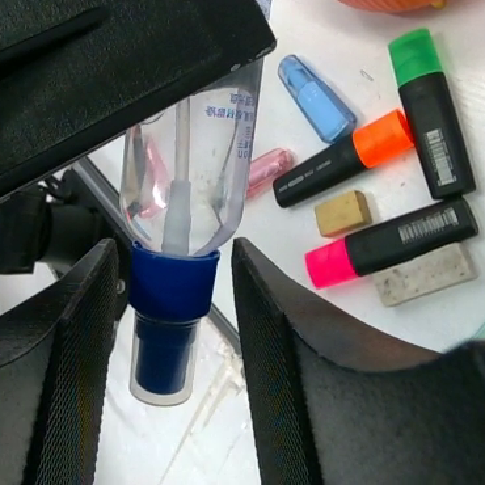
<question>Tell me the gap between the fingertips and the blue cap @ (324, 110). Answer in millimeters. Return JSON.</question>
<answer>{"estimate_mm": 238}</answer>
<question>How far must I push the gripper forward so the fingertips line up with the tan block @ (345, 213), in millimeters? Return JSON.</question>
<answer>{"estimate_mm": 113}</answer>
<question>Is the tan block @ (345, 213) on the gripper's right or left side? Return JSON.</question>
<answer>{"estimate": "right"}</answer>
